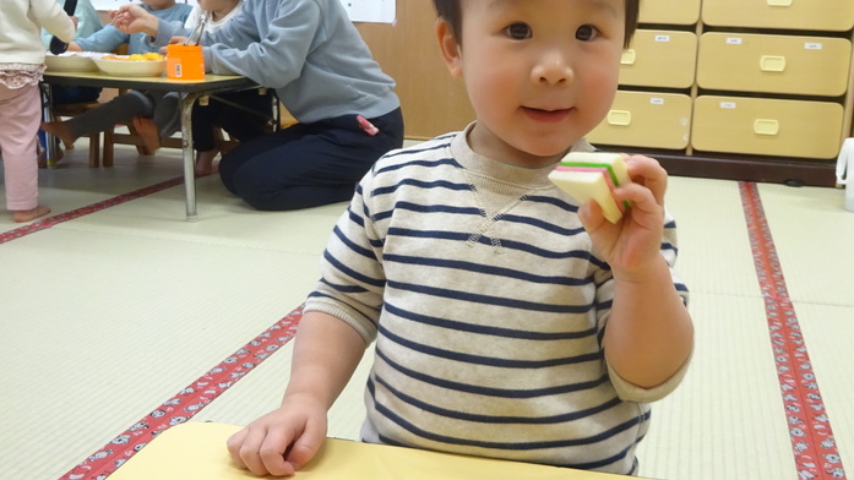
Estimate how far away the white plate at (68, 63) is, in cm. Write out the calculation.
Endpoints: (45, 62), (95, 62)
Actual size: about 15.5 cm
Size in pixels = 95 - 45 = 50 px
Focal length: about 870 px
Depth = focal length * actual size / size in pixels = 870 * 15.5 / 50 = 269.7 cm
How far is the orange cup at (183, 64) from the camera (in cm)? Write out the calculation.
Endpoints: (165, 61), (204, 61)
Actual size: about 11.3 cm
Size in pixels = 204 - 165 = 39 px
Depth = focal length * actual size / size in pixels = 870 * 11.3 / 39 = 252.1 cm
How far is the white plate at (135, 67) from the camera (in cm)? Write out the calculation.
Endpoints: (97, 67), (165, 65)
Actual size: about 19.9 cm
Size in pixels = sqrt((165 - 97)^2 + (67 - 65)^2) = 68 px
Depth = focal length * actual size / size in pixels = 870 * 19.9 / 68 = 254.6 cm
